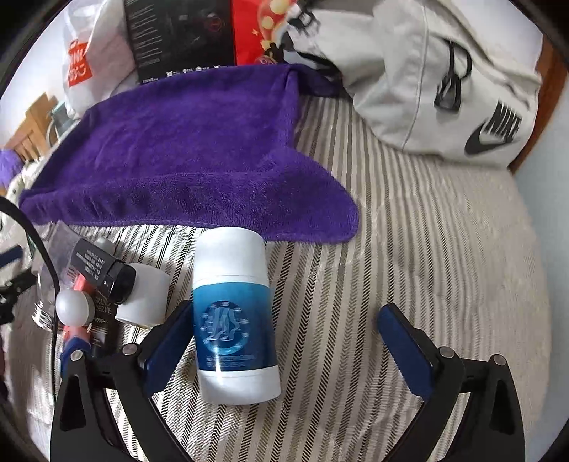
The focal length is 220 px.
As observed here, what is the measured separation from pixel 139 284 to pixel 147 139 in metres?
0.175

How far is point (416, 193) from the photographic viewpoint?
0.156 m

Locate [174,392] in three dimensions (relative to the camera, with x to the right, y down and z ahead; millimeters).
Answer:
(-63, 82, 86)

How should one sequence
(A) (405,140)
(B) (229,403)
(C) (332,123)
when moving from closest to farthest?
1. (B) (229,403)
2. (A) (405,140)
3. (C) (332,123)

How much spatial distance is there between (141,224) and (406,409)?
210mm

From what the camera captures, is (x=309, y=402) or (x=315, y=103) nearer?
(x=309, y=402)

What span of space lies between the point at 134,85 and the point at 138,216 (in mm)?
380

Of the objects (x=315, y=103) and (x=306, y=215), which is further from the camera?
(x=315, y=103)

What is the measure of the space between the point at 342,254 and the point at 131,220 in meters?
0.147

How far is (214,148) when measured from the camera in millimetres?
166

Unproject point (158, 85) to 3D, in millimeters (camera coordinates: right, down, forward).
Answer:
(-180, -216, 202)

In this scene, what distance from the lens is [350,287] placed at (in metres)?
0.119

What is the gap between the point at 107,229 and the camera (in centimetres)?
13.1

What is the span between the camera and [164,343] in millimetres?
69

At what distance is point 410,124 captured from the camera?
147 mm

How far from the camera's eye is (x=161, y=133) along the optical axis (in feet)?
0.595

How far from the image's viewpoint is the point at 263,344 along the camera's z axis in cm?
8.2

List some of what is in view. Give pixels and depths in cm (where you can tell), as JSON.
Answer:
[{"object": "white ball", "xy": [75, 307]}, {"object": "black cable", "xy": [39, 249]}, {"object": "white cap", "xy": [148, 300], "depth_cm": 8.8}, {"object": "black tube", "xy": [101, 272], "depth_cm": 7.9}, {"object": "grey Nike bag", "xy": [437, 78]}]
